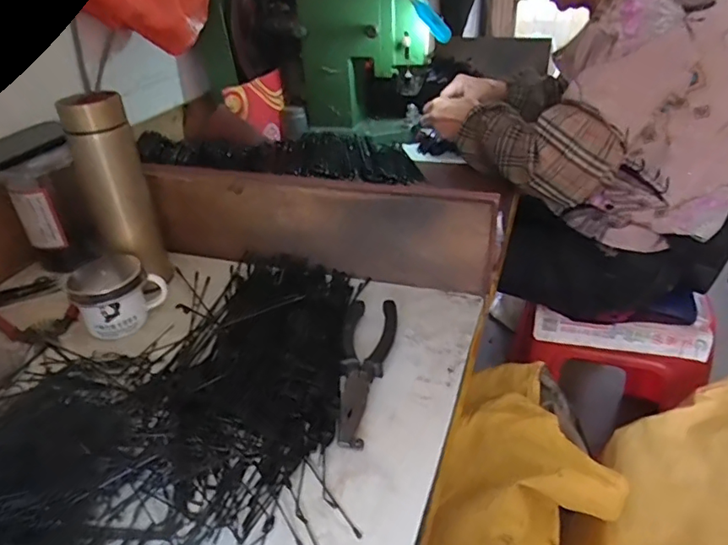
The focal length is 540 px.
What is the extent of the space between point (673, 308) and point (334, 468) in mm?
740

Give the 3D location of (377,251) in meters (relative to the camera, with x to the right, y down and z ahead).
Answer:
(0.016, -0.023, 0.609)

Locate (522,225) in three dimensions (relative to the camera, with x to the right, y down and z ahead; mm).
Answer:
(263, -78, 897)

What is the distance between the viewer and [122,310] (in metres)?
0.558

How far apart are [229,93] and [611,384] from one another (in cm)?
126.6

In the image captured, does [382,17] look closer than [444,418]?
No

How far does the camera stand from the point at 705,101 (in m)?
0.752

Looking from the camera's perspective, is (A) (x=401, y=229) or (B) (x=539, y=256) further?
(B) (x=539, y=256)

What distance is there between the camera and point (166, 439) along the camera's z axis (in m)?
0.443

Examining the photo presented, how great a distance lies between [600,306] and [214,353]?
68.1 centimetres

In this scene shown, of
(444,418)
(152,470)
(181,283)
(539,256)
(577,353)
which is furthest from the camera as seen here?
(577,353)

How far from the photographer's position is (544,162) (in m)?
0.745

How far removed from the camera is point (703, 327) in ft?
3.002

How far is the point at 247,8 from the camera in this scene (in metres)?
0.985

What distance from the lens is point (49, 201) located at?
65.8 centimetres

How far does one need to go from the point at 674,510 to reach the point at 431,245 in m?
0.582

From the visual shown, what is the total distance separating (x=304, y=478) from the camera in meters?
0.406

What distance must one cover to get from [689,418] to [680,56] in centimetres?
54.6

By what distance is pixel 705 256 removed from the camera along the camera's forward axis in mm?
901

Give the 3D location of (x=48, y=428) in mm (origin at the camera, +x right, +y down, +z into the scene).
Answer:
(-256, 126, 438)

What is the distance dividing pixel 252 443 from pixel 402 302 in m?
0.224

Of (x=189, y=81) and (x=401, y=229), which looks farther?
(x=189, y=81)

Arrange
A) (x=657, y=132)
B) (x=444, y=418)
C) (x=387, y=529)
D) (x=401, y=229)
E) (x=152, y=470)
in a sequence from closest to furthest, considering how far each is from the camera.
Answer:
(x=387, y=529) < (x=152, y=470) < (x=444, y=418) < (x=401, y=229) < (x=657, y=132)
